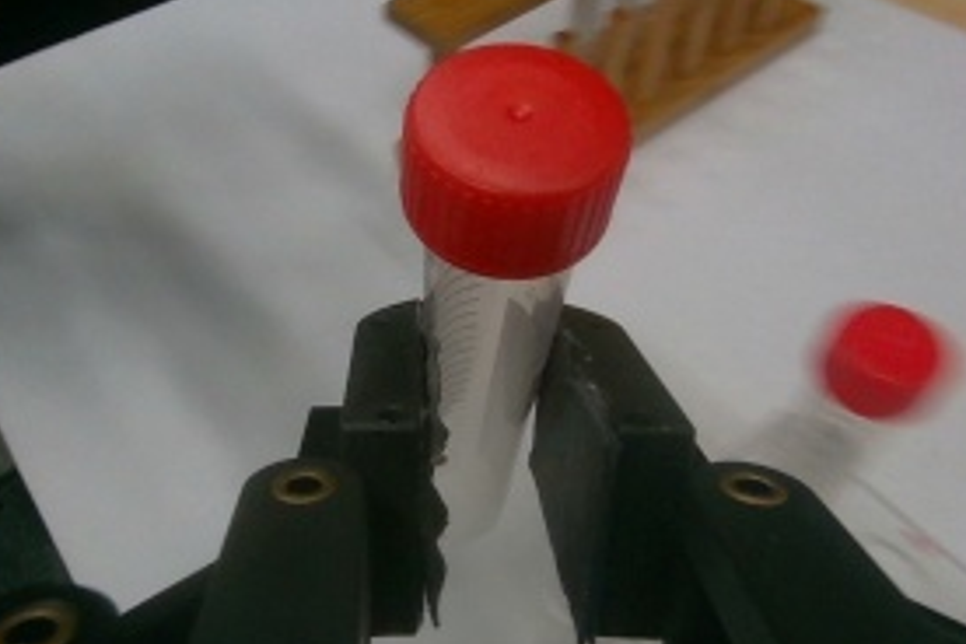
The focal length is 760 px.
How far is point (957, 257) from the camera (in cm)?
31.0
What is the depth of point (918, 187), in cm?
33.7
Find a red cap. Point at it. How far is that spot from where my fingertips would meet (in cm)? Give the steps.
Where the fingertips would meet: pixel (468, 372), depth ≈ 11.2 cm
Red cap: pixel (887, 351), depth ≈ 13.5 cm
Forward = object depth − fingertip depth = 13.5 − 11.2 = 2.3 cm
Right of the fingertips ≈ 7.7 cm
Down from the fingertips ≈ -0.2 cm
Total distance = √(forward² + right² + down²) = √(2.3² + 7.7² + (-0.2)²) = 8.0 cm
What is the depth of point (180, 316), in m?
0.316
